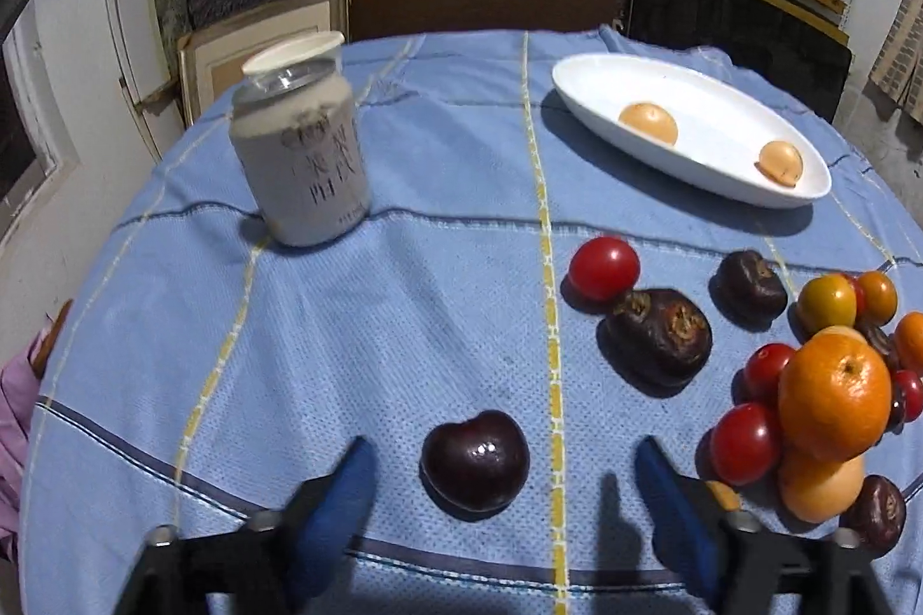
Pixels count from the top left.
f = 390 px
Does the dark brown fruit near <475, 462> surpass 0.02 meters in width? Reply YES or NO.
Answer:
YES
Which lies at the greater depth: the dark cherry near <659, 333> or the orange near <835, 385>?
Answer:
the dark cherry
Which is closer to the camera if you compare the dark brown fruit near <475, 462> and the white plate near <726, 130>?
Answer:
the dark brown fruit
